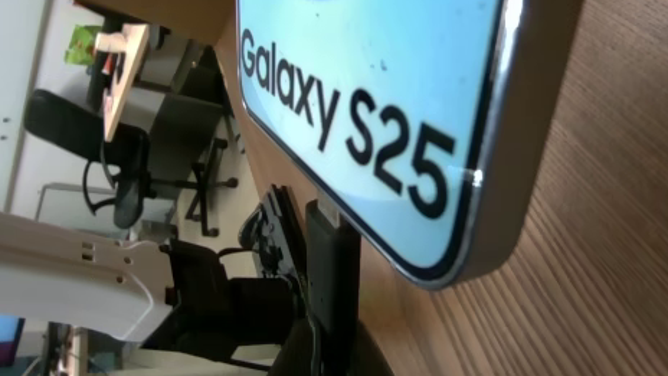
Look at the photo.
How far is point x=13, y=123 from where the picture was taken? Use m. No need to be exact. 2.3 meters.
Camera distance of point x=425, y=291? Use m. No need to be exact. 0.4 meters.
Which is nearer to the camera, would you say: point x=271, y=144 or point x=447, y=139? Point x=447, y=139.
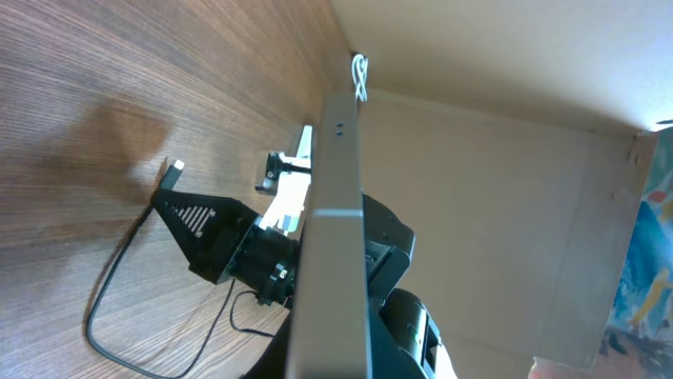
How far is point x=474, y=303 from where the picture was taken? Use m. No need to be exact. 0.9 meters.
Camera distance of point x=134, y=359? Use m. No need to be exact. 0.4 meters.
Which is nearer to the camera, would you say: point x=35, y=56 or point x=174, y=299? Point x=35, y=56.
